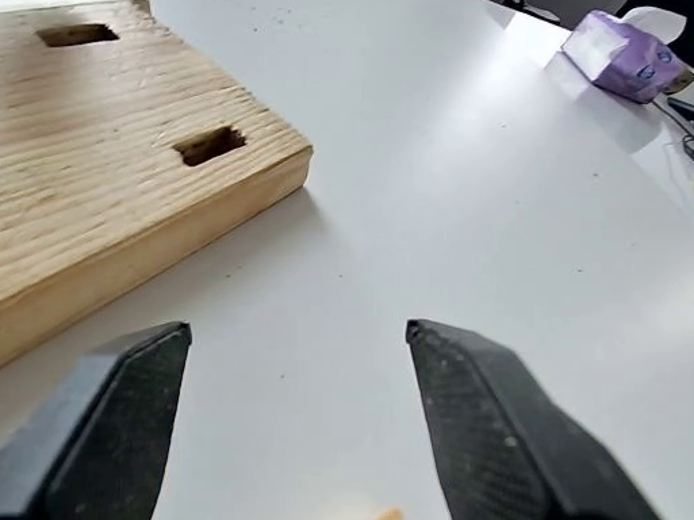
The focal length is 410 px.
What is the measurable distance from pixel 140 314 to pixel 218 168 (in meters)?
0.064

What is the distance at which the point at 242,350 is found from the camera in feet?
0.457

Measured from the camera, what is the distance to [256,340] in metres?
0.144

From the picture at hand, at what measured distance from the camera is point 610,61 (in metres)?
0.571

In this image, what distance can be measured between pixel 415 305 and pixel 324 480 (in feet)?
0.301

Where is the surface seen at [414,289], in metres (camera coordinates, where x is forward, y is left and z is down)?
(0.195, -0.031, 0.014)

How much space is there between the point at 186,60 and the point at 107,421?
191mm

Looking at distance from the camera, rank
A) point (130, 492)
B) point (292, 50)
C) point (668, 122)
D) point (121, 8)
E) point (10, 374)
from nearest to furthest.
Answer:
point (130, 492), point (10, 374), point (121, 8), point (292, 50), point (668, 122)

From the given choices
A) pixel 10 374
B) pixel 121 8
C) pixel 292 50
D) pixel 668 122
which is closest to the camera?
pixel 10 374

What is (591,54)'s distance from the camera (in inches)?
23.37

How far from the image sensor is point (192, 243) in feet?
0.519

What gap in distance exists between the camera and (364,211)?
0.217 meters

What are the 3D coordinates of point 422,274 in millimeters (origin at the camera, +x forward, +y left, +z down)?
(203, -37, 7)

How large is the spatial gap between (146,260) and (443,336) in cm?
10.7

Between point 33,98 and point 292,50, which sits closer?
point 33,98

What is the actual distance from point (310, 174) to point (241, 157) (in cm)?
5.5

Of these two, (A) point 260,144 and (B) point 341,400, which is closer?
(B) point 341,400

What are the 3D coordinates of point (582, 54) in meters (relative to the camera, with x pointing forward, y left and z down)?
(0.605, -0.309, -0.268)

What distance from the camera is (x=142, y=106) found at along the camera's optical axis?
0.169 meters

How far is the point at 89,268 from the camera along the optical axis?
4.68 inches

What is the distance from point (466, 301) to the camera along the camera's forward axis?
20.2 cm

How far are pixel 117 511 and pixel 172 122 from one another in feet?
0.492
